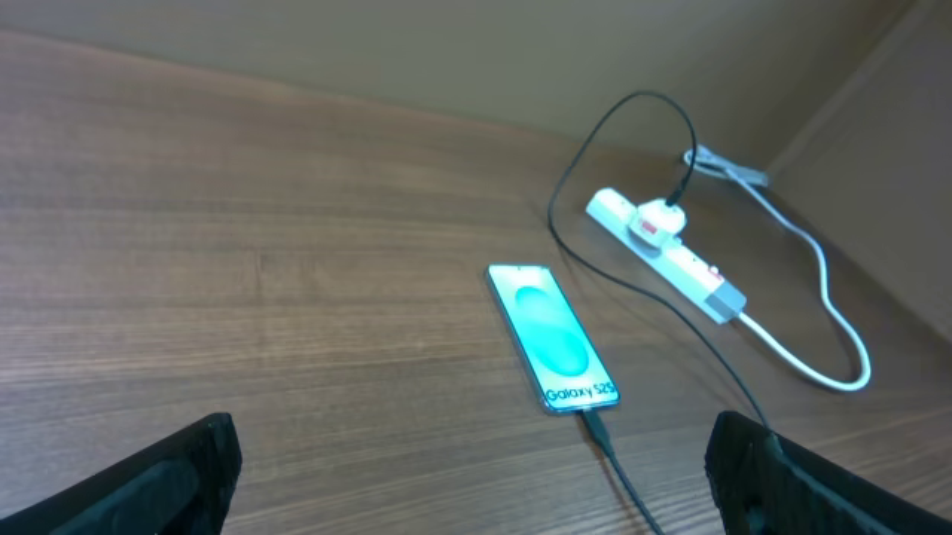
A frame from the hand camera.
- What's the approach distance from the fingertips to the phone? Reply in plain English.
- Along where the gripper points, the separation between its tips and the phone is 23.8 centimetres.
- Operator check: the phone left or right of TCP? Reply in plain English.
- The phone is positioned to the gripper's right.
